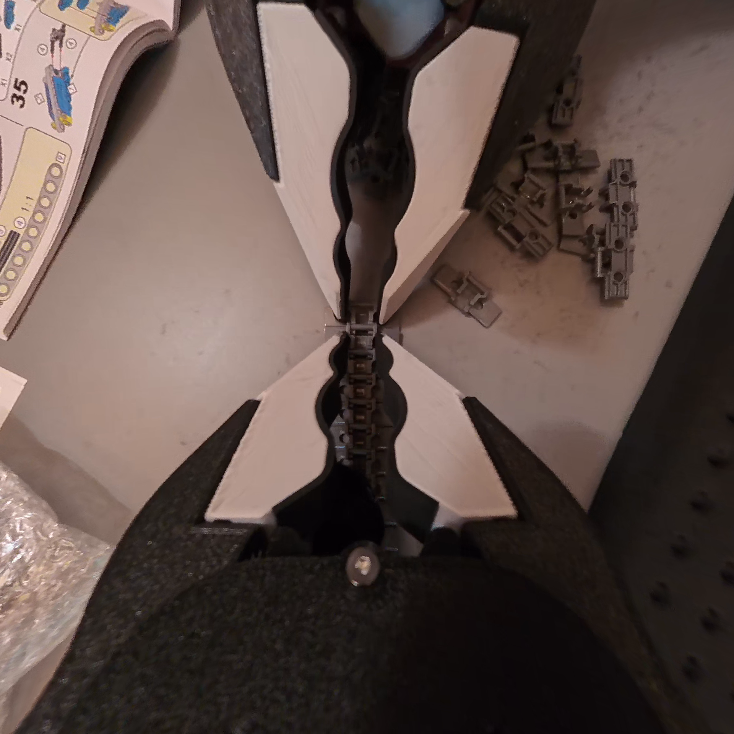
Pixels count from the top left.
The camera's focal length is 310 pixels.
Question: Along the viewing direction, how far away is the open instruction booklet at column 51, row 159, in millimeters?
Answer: Around 154 millimeters.

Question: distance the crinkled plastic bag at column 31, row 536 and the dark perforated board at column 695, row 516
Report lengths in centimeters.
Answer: Roughly 28.1 centimeters in a straight line.

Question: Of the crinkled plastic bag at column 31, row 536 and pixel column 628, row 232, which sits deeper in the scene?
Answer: That would be pixel column 628, row 232.

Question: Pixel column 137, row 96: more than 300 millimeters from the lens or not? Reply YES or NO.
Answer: NO

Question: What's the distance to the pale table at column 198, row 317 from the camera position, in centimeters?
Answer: Close to 15.9 centimeters.

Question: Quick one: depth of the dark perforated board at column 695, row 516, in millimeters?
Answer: Depth: 136 millimeters.

